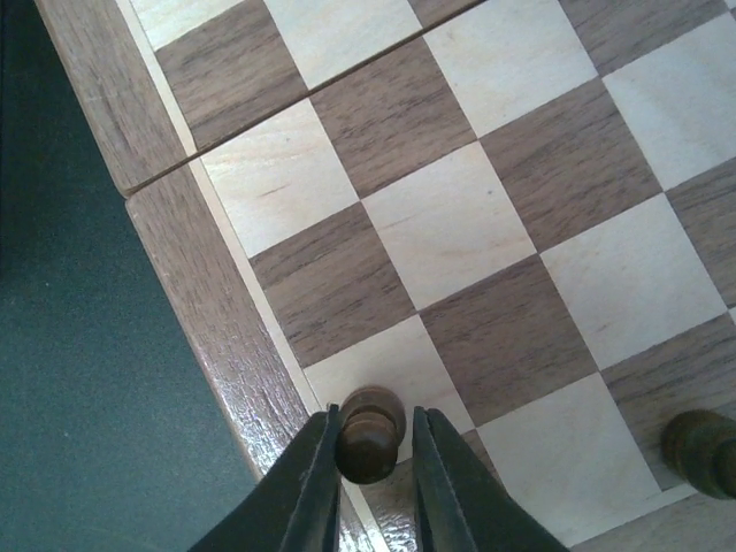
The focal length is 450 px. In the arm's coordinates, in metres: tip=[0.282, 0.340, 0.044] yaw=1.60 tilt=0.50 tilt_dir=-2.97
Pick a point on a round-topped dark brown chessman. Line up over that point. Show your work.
Round-topped dark brown chessman: at (374, 419)
Going straight down, the gripper lands at: (376, 433)
Error right in the picture ≈ 0.000 m
Error up in the picture ≈ 0.006 m
Picture right, in the arm's axes = (cos(yaw), sin(yaw)) = (cos(1.60), sin(1.60)) = (-0.029, 1.000)
Picture up, in the arm's axes = (-sin(yaw), cos(yaw)) = (-1.000, -0.029)
Move = error right × picture right + error up × picture up = 0.000 × (-0.029, 1.000) + 0.006 × (-1.000, -0.029) = (-0.006, 0.000) m
Goal = tip + move = (0.282, 0.340) + (-0.006, 0.000) = (0.276, 0.340) m
Length of the move = √((-0.006)² + 0.000²) = 0.006 m
Lined up before moving (within 0.02 m)? 0.006 < 0.02, so yes
